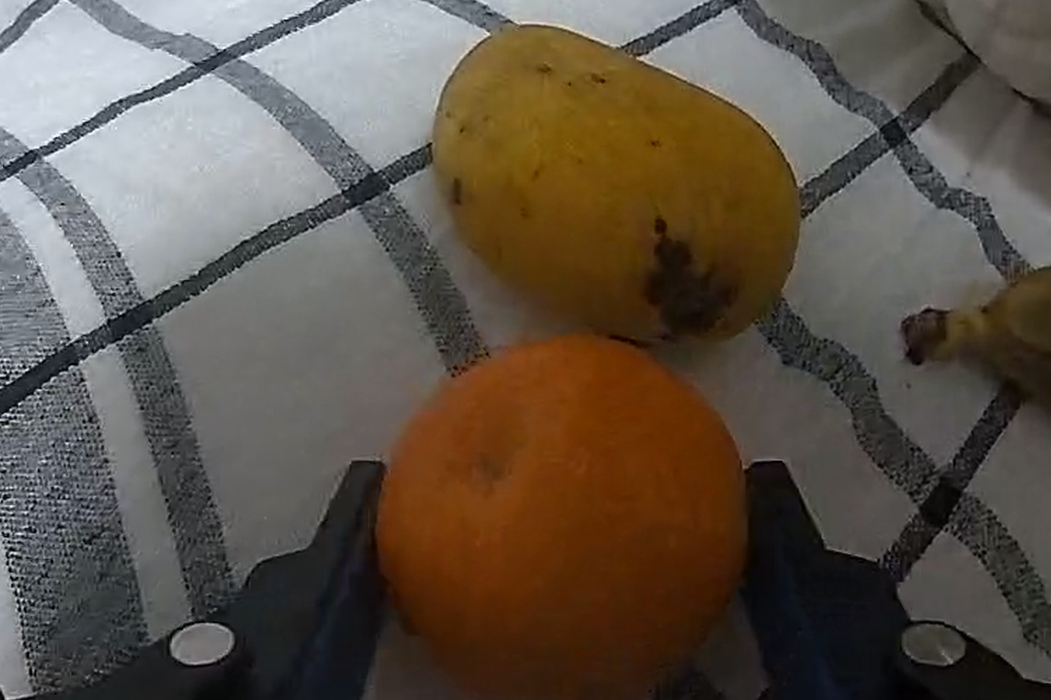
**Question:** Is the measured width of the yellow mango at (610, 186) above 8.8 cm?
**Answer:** No.

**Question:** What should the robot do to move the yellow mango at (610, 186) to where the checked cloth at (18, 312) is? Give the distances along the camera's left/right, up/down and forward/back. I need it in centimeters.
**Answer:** 11.6 cm to the left, then 2.1 cm down, then 2.1 cm forward.

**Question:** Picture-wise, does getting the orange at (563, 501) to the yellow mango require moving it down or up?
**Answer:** Up.

